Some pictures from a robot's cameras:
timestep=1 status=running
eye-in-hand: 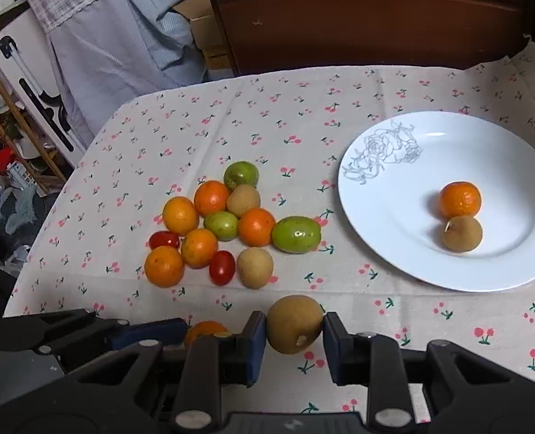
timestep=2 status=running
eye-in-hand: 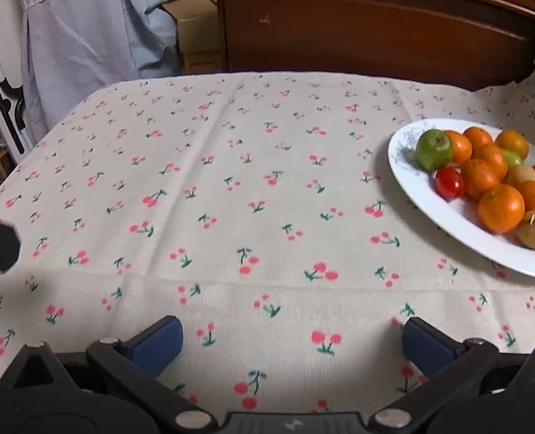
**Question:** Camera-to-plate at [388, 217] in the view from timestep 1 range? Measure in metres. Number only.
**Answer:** 0.249

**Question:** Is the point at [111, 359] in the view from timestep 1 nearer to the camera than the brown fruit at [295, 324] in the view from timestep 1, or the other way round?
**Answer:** point at [111, 359] in the view from timestep 1

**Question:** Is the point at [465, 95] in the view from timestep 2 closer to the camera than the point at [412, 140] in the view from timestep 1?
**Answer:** No.

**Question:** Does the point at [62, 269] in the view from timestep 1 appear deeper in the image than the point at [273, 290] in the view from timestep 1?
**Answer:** Yes.

